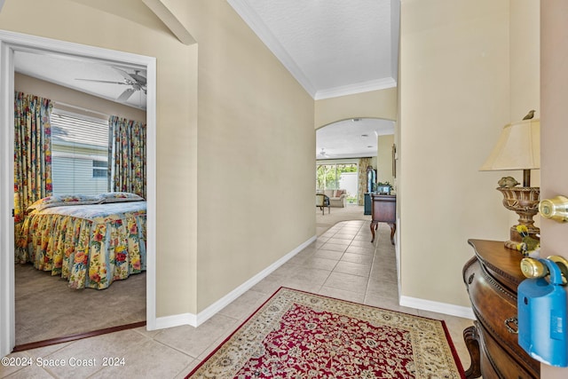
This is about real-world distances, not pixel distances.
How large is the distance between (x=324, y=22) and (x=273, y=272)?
301cm

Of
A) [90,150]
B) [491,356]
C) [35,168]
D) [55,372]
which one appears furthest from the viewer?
[90,150]

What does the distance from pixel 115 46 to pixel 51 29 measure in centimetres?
36

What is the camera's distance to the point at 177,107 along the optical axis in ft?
5.73

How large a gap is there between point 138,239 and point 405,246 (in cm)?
306

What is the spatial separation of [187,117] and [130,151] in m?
3.53

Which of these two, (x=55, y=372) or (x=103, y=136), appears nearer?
(x=55, y=372)

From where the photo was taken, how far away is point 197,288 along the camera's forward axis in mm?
1767

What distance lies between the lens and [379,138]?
7.21m

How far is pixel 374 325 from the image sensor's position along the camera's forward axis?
5.74ft

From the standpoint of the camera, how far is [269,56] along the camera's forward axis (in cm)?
279

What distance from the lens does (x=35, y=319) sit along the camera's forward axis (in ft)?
5.98

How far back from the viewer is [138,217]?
9.11 ft

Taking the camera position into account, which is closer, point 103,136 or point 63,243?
point 63,243

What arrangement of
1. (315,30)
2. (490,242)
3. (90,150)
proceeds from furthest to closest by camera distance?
1. (90,150)
2. (315,30)
3. (490,242)

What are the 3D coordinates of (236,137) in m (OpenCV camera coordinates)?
(-0.48, -0.53, 2.21)

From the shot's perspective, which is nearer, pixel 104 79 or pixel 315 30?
pixel 315 30

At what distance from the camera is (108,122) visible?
418 cm

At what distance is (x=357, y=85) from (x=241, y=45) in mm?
2290

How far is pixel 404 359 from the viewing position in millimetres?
1404

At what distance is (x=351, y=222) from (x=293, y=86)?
4.42m

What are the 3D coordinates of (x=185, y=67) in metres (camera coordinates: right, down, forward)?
(-0.79, -0.98, 1.76)

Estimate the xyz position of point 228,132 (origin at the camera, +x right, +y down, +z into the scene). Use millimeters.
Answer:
(-532, -545, 2107)
